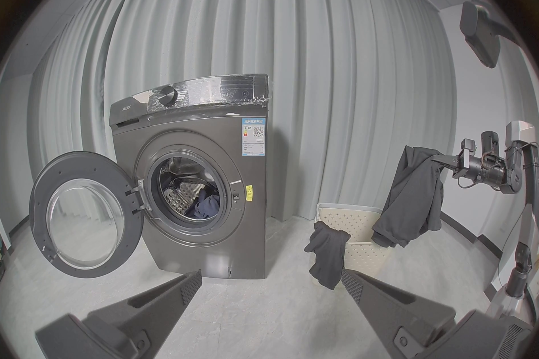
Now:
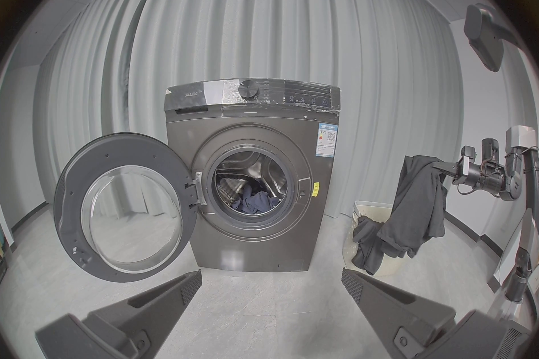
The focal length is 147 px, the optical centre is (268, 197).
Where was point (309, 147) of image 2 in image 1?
[234, 147]
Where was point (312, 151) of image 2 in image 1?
[238, 151]
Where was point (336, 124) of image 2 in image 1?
[264, 117]
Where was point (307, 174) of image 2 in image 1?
[237, 176]
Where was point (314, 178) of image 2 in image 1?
[245, 180]
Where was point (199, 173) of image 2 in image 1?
[141, 180]
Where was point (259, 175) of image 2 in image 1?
[212, 178]
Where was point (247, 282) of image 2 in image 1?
[201, 287]
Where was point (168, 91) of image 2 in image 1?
[111, 107]
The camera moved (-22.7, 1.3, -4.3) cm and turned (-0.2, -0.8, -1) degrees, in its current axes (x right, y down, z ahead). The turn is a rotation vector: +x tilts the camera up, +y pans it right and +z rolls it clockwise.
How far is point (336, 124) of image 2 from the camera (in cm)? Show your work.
Match in image 1: (264, 117)
Lens distortion: too large to triangulate
Depth: about 42.8 cm
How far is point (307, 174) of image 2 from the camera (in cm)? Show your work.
Match in image 1: (237, 176)
Lens distortion: small
With the camera's turn undone = (237, 176) rotated by (0.2, 0.8, 1) degrees = (239, 175)
Disparity in x = 239 - 307 = -68 px
Pixels from centre = 239 - 268 = -29 px
Depth = (focal length * move right - pixels from centre * move ahead) / disparity = (147 * (-22.7) - (-29) * (-4.3)) / (-68) = (-3336.9 - 124.7) / (-68) = -3461.6 / (-68) = 50.9 cm
